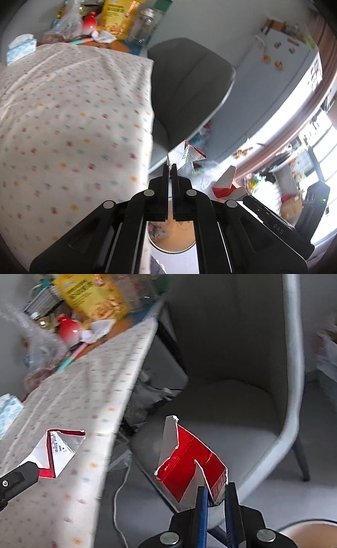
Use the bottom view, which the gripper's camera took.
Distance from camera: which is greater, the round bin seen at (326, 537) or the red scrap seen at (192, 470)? The round bin sits farther back.
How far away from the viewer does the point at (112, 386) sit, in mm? 371 mm, roughly.
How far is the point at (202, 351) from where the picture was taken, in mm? Its depth is about 738 mm.
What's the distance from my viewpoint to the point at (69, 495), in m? Approximately 0.232 m.
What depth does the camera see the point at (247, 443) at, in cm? Roughly 52.5 cm.
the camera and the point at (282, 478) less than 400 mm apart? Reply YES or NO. NO
